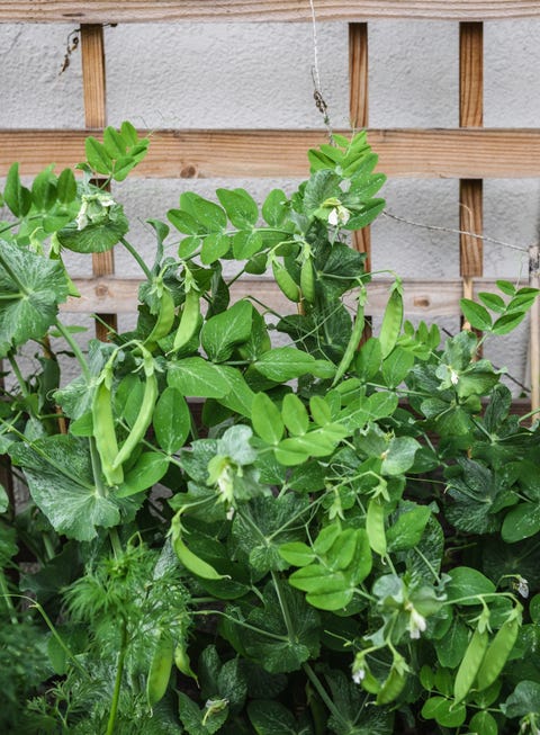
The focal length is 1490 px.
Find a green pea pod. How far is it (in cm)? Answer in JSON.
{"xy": [106, 433], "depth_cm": 103.7}
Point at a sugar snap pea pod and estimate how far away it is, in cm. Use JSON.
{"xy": [141, 415], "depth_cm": 104.0}
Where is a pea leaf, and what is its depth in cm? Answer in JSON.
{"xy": [65, 485], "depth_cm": 110.8}
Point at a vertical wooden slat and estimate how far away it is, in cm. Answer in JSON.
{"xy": [97, 123], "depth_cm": 142.2}
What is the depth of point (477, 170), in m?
1.42
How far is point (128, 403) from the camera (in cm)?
108.8
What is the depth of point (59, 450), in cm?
111.1
